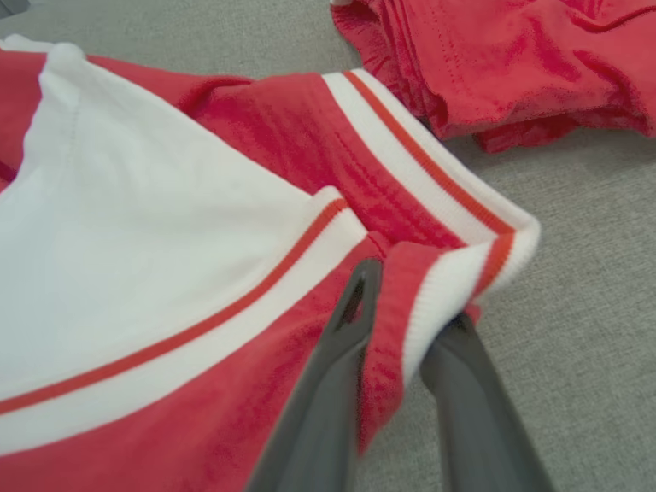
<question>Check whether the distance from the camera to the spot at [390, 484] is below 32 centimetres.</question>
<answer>yes</answer>
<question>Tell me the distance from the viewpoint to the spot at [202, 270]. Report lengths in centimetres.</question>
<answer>14.0 centimetres</answer>
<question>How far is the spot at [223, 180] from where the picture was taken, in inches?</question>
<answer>5.4 inches</answer>
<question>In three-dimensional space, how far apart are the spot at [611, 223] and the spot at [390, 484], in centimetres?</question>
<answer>12.9 centimetres</answer>
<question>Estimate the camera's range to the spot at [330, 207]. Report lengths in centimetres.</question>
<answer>12.4 centimetres</answer>
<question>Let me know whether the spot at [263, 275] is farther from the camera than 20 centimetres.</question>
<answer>no</answer>
